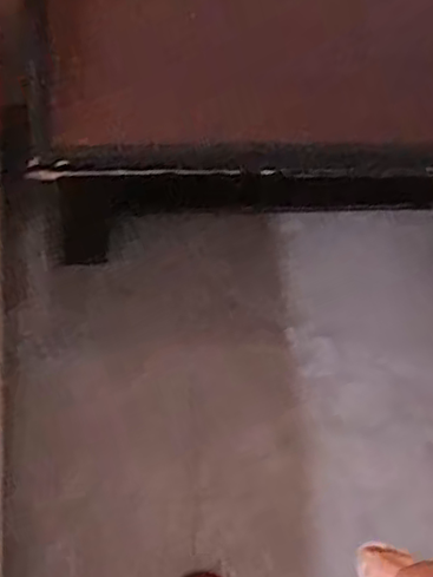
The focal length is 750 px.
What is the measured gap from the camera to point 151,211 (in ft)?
4.756

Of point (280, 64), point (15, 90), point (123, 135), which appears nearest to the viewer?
point (15, 90)

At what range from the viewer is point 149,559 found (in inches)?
50.70

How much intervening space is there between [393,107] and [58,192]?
2.376ft

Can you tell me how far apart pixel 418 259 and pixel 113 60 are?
785 mm

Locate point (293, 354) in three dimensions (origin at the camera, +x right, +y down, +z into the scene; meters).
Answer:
(0.149, 0.130, 1.466)

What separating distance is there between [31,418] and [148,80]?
0.651 metres

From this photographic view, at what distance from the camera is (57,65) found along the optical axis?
1247 mm

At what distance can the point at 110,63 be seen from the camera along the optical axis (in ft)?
4.387

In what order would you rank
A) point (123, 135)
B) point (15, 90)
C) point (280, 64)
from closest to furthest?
point (15, 90) < point (123, 135) < point (280, 64)

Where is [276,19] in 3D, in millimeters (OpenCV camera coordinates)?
(114, -521, 1533)

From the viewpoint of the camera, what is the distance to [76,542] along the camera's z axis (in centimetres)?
123.4

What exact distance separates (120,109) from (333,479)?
79.0cm

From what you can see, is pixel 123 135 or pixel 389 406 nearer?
pixel 123 135

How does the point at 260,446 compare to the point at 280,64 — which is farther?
the point at 280,64

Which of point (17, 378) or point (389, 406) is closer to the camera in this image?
point (17, 378)

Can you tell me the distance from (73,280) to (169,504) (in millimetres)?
450

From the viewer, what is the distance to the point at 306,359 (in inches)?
57.68

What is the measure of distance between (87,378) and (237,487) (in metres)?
0.350

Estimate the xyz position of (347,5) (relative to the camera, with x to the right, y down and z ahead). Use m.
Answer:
(0.251, -0.546, 1.540)

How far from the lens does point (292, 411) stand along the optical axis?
4.697 ft

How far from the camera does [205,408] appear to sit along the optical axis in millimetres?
1412

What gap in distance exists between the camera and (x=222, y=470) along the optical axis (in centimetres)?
138.9
